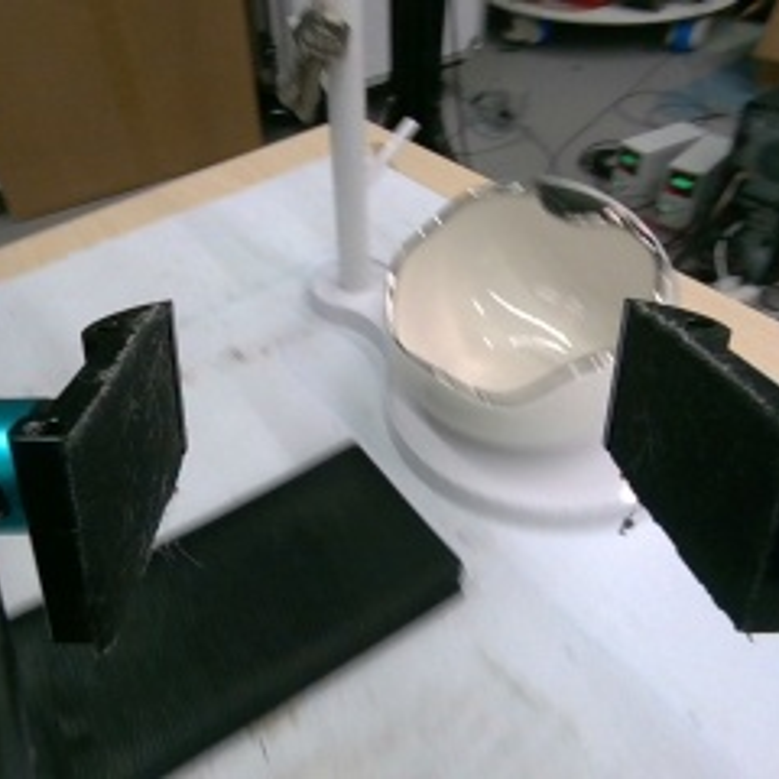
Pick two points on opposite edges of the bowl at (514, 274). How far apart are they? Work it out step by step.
True size ~ 12.7 cm
Edges: (451, 431), (583, 185)
Size in pixels = sqrt((583 - 451)**2 + (431 - 185)**2) = 279 px
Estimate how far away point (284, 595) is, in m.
0.297
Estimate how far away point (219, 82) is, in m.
1.901
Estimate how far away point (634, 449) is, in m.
0.115
